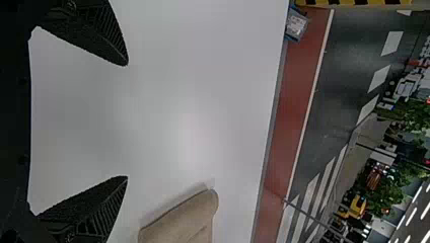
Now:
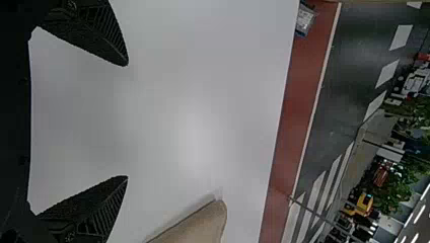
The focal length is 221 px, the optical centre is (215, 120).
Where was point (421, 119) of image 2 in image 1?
[411, 124]
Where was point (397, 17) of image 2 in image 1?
[388, 24]
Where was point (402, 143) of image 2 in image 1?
[394, 146]
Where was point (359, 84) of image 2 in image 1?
[352, 88]
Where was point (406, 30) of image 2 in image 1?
[396, 37]
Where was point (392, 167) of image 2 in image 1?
[385, 170]
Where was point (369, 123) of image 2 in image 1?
[362, 126]
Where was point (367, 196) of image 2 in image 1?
[360, 199]
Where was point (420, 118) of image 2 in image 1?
[411, 123]
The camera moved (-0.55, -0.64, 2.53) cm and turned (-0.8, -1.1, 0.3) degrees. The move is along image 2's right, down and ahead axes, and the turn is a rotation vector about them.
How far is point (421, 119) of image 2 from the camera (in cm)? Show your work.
Same point in image 1: (411, 124)
Lens distortion: small
Corrected for the turn = (411, 124) rotated by (0.8, 1.1, -0.3) degrees = (419, 120)
Shift in x = 419 - 421 = -2 px, too small to triangulate
Depth: about 691.4 cm
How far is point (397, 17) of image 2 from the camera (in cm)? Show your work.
Same point in image 1: (388, 24)
Lens distortion: small
Corrected for the turn = (388, 24) rotated by (0.8, 1.1, -0.3) degrees = (396, 18)
Shift in x = 396 - 397 = -1 px, too small to triangulate
Depth: about 447.9 cm
